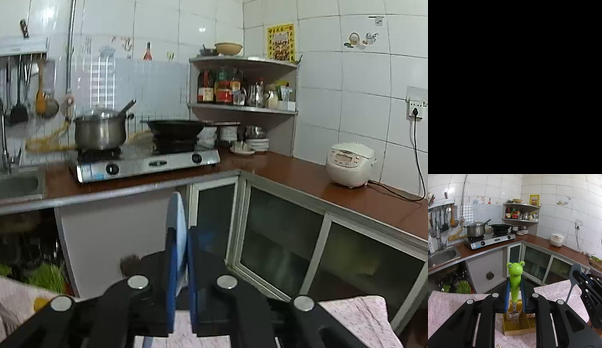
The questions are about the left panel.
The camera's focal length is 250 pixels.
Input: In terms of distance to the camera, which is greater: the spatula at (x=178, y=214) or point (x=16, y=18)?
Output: point (x=16, y=18)
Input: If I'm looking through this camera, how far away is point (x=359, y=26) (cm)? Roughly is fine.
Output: 113
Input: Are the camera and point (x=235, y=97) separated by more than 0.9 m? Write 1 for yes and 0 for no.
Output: 1
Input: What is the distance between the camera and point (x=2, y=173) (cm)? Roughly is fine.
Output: 94
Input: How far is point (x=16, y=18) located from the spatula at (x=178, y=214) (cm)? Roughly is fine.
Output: 153
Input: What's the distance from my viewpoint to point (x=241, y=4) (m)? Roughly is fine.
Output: 1.77
